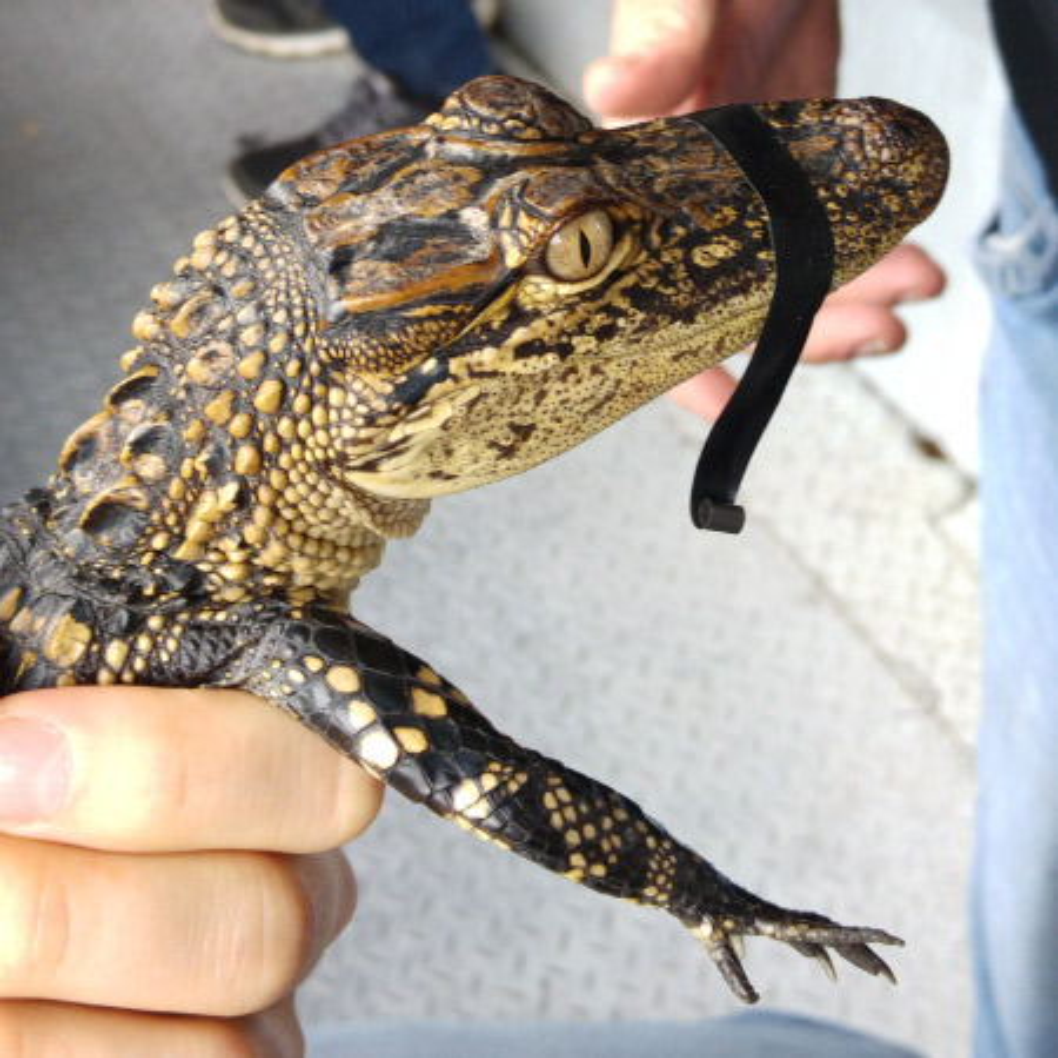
**Question:** What distance is the black electrical tape from the camera at?
**Answer:** The black electrical tape sits about 23.4 cm away.

**Question:** The surface at <645, 323>: less than 40 cm from camera?
**Answer:** Yes

**Question:** Taking depth into account, what's the distance between the surface at <95, 840> and the black electrical tape seen at <781, 320>?
**Answer:** It comes to 9.8 cm.

**Question:** What is the depth value of the surface at <558, 791>?
**Answer:** The surface at <558, 791> sits about 24.2 cm away.

**Question:** Measure how far the surface at <558, 791> and the surface at <19, 720> are from each other.
**Answer:** Around 6.4 cm, point to point.

